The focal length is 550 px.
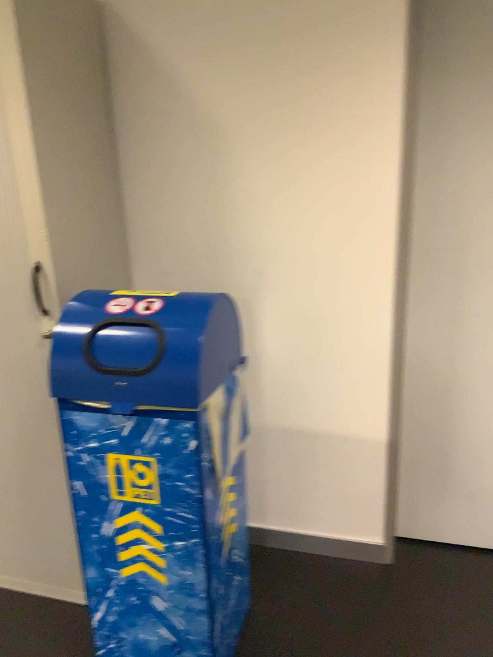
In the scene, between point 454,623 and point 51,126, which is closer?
point 51,126

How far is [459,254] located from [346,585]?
1174 millimetres

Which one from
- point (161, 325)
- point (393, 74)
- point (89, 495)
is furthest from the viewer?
point (393, 74)

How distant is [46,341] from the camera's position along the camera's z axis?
1588 millimetres

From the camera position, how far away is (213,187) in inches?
68.2

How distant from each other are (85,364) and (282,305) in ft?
2.39

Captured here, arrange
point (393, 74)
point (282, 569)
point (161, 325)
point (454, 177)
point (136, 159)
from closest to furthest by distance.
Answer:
1. point (161, 325)
2. point (393, 74)
3. point (454, 177)
4. point (136, 159)
5. point (282, 569)

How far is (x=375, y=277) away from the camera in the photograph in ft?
5.53

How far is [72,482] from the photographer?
140 centimetres

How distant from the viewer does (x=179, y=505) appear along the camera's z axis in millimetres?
1321

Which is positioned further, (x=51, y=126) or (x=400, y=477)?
(x=400, y=477)

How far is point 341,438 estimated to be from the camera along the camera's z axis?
188 cm

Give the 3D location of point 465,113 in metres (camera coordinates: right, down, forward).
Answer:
(0.65, -0.61, 1.61)

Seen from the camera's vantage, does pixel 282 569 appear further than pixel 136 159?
Yes

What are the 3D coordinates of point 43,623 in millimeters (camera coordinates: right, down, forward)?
(-650, 975, 1757)

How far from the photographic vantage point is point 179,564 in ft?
4.52

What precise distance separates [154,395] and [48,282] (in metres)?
0.50

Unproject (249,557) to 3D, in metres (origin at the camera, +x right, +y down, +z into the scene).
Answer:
(0.01, 0.86, 1.99)

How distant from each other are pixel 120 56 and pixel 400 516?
188 cm

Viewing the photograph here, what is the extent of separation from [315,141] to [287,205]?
0.21 meters

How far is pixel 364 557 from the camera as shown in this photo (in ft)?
6.47

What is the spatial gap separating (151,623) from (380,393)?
963 mm

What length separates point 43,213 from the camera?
1.44 meters
